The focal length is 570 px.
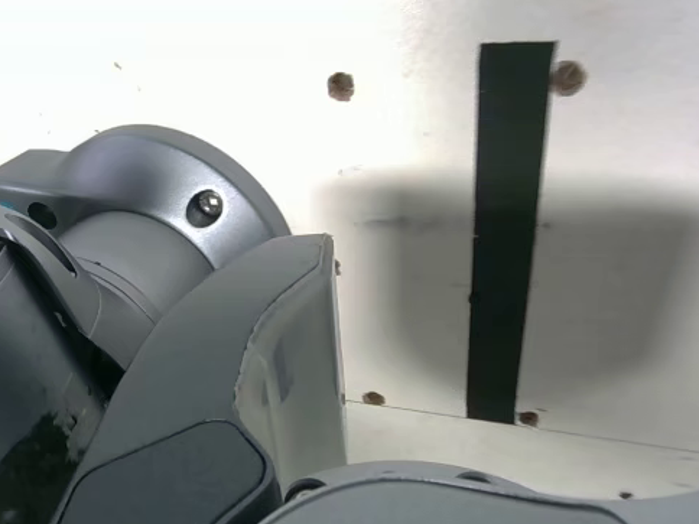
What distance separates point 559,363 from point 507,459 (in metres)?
0.061

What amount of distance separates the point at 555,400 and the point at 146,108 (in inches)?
7.39

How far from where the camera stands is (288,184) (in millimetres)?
199

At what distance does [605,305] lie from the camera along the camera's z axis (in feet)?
0.633

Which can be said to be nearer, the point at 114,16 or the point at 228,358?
the point at 228,358

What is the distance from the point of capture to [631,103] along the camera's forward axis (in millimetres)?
158

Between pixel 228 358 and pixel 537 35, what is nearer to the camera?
pixel 228 358

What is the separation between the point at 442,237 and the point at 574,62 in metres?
0.066

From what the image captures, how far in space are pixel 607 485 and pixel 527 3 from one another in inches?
7.77

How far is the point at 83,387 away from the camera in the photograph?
142 mm

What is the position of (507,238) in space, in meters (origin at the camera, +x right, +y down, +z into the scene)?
(0.052, -0.007, 0.189)

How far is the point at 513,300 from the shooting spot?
20.2 centimetres

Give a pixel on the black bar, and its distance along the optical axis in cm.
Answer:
(507, 218), 18.5 cm

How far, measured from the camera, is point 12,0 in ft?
0.613

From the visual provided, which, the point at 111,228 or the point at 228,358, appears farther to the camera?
the point at 111,228

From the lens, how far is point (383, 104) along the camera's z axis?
175 mm

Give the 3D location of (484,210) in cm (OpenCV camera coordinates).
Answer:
(4.3, -1.7, 18.5)

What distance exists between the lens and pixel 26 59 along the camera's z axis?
0.198 metres
